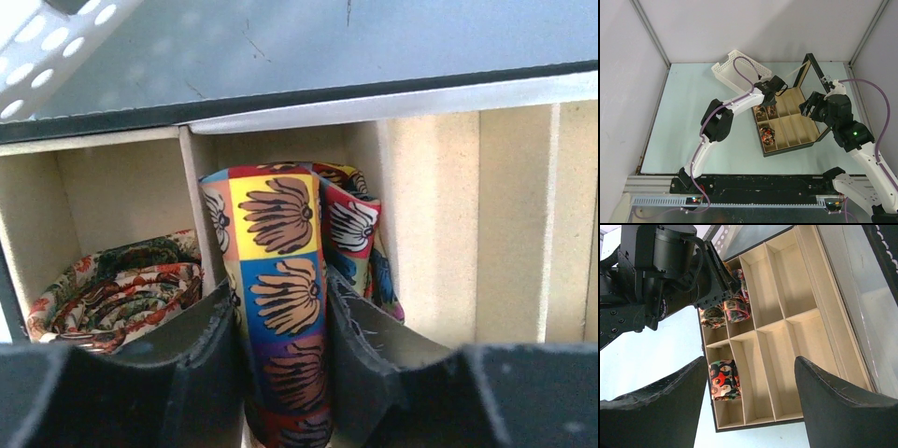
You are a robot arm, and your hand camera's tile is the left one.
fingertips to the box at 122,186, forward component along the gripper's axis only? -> 3.6 cm from the fingertips.
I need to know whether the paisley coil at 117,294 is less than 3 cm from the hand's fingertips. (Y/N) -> N
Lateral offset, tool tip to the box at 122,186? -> 6.5 cm to the left, roughly.
